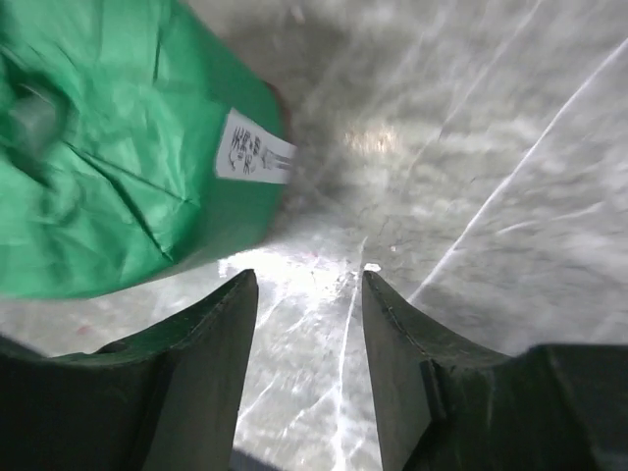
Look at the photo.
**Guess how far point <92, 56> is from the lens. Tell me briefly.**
The distance from the camera to point <92, 56> is 10.4 cm.

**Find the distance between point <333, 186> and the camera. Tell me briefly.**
The photo places point <333, 186> at a depth of 20.9 cm.

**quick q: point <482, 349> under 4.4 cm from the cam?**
no

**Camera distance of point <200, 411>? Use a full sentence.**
Relative to the camera, point <200, 411> sits at a depth of 8.5 cm.

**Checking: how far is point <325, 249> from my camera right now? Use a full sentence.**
From where the picture was taken, point <325, 249> is about 21.2 cm away.

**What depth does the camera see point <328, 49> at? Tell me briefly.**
Along the camera's viewing axis, point <328, 49> is 20.5 cm out.

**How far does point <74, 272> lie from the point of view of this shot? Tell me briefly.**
In camera coordinates, point <74, 272> has a depth of 11.3 cm.

